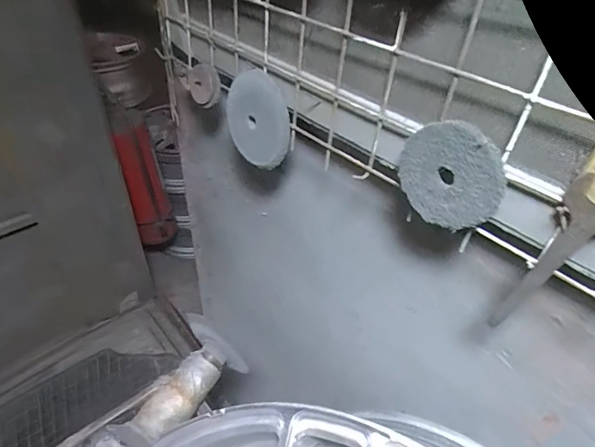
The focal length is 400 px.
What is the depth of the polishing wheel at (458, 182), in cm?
31.0
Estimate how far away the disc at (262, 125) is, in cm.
47.1
